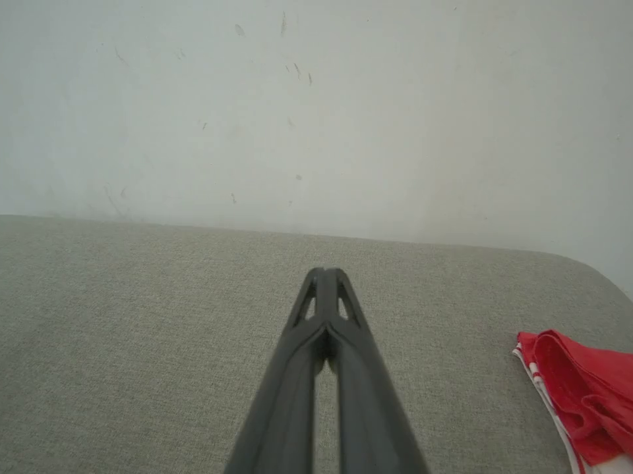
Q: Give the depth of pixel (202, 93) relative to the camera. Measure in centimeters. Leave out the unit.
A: 50.9
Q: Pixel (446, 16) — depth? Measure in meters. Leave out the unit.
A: 0.397
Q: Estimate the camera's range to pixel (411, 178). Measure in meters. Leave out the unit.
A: 0.518
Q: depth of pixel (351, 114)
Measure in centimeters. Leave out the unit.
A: 48.4
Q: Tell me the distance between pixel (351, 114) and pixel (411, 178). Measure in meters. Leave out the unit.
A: 0.138
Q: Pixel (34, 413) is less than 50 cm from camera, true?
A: Yep.
